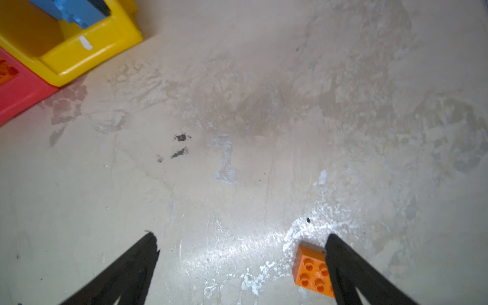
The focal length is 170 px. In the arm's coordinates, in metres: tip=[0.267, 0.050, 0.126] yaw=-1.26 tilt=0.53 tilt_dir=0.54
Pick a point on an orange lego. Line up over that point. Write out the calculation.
Orange lego: at (310, 271)
Spot straight below the gripper: (254, 201)
Error right in the picture ~ 0.061 m
Error up in the picture ~ -0.063 m
Picture right, in the arm's axes = (cos(yaw), sin(yaw)) = (cos(-1.26), sin(-1.26)) = (0.306, -0.952)
Picture up, in the arm's axes = (-sin(yaw), cos(yaw)) = (0.952, 0.306)
Move = error right * picture right + error up * picture up = 0.061 * (0.306, -0.952) + (-0.063) * (0.952, 0.306) = (-0.041, -0.077) m
Target = tip + move = (0.267, 0.050) + (-0.041, -0.077) = (0.226, -0.027) m
Distance to move = sqrt((-0.041)**2 + (-0.077)**2) = 0.087 m
Already lined up (within 0.02 m)? 0.087 >= 0.02, so no
